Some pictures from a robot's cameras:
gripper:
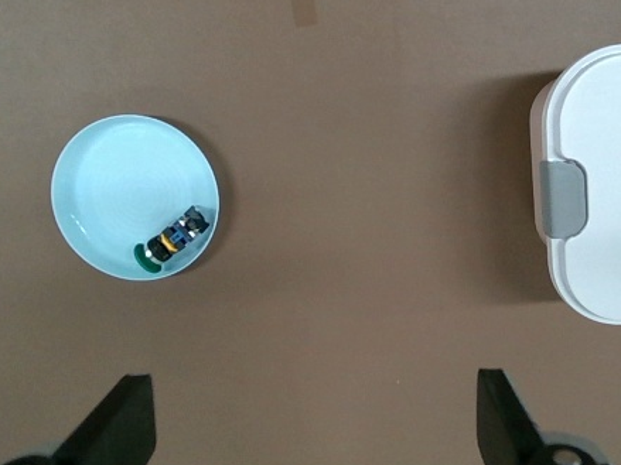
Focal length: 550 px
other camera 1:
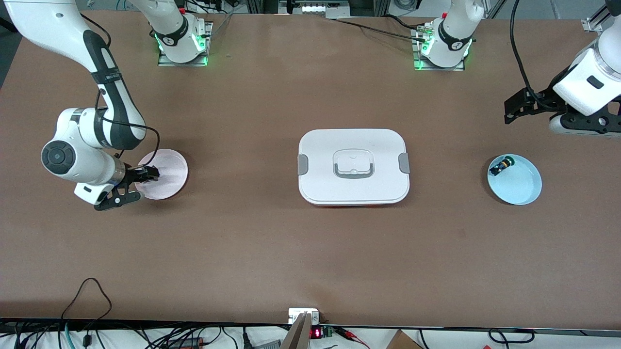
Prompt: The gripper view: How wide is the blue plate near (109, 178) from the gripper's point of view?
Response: Roughly 18.5 centimeters

